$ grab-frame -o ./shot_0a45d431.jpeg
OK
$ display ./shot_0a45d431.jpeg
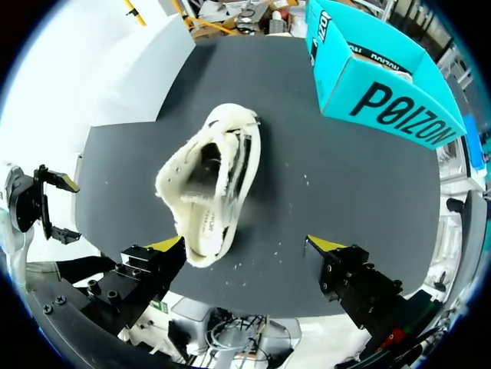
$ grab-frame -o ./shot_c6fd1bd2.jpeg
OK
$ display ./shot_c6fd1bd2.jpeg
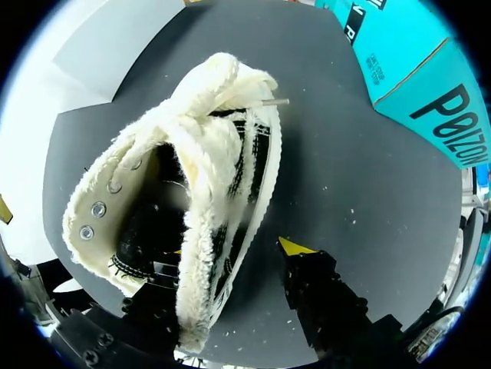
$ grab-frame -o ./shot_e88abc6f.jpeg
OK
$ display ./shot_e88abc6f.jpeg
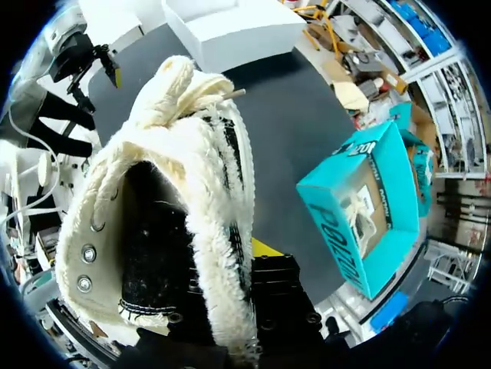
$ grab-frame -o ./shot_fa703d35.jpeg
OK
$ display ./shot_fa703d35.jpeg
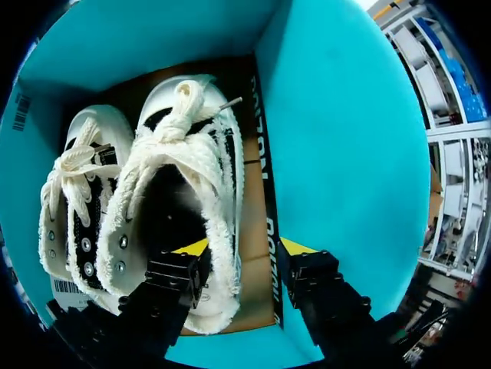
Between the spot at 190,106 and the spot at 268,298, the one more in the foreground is the spot at 190,106.
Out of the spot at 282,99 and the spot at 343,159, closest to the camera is the spot at 343,159.
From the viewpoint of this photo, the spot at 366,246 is 6 centimeters away.
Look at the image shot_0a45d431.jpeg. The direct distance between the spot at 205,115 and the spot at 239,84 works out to 10 centimeters.
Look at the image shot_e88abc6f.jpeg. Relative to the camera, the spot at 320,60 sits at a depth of 120 centimeters.
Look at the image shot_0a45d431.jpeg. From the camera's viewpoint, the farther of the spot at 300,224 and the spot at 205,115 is the spot at 205,115.
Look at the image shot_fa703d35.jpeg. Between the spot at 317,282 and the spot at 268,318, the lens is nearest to the spot at 317,282.
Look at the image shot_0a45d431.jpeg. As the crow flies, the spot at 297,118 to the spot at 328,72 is 11 centimeters.
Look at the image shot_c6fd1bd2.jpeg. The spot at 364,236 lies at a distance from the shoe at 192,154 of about 17 centimeters.
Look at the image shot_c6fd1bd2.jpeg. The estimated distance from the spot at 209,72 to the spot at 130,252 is 10 centimeters.
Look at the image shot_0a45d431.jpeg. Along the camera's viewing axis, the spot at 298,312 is 22 centimeters out.
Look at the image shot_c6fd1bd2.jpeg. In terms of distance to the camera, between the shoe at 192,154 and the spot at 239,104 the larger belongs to the spot at 239,104.
